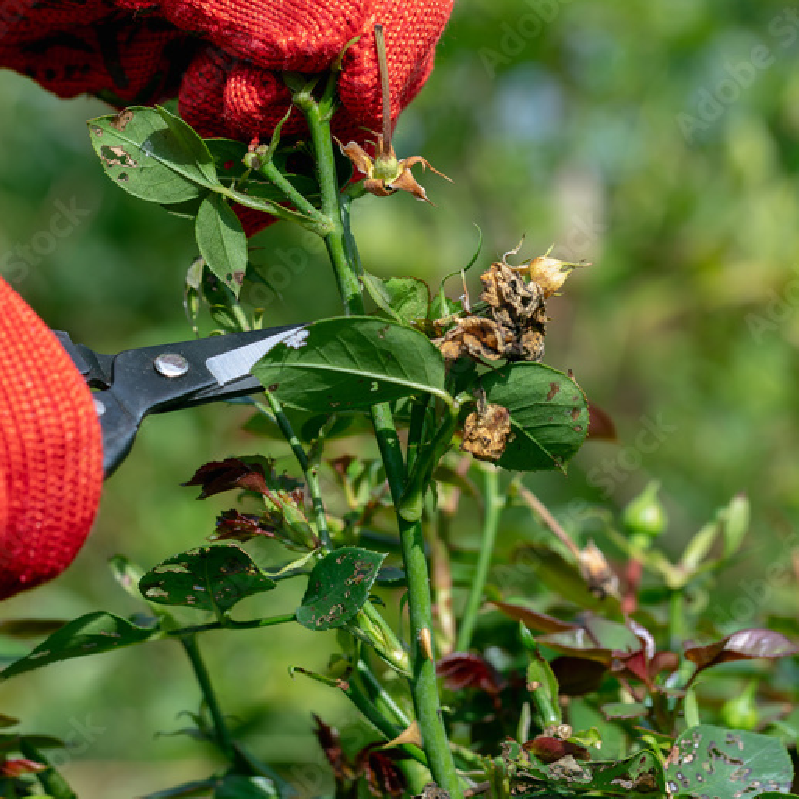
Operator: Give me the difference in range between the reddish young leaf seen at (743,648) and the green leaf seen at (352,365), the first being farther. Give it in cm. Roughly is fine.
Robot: ~7cm
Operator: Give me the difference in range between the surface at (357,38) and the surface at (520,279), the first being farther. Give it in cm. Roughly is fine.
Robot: ~7cm
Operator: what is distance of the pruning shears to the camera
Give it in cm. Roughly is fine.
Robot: ~48cm
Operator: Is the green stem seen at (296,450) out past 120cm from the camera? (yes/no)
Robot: no
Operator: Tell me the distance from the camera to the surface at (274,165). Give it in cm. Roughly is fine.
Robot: ~50cm
